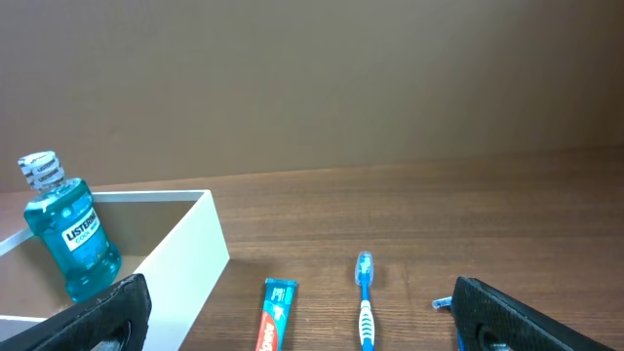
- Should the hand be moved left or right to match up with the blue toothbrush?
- right
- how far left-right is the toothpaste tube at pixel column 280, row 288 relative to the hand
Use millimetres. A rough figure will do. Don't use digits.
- left thirty-two millimetres
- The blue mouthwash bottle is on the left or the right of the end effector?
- left
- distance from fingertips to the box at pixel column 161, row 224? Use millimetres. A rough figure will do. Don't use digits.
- three hundred forty-four millimetres
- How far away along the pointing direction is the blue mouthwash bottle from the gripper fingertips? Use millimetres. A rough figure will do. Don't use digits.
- one hundred ninety-nine millimetres
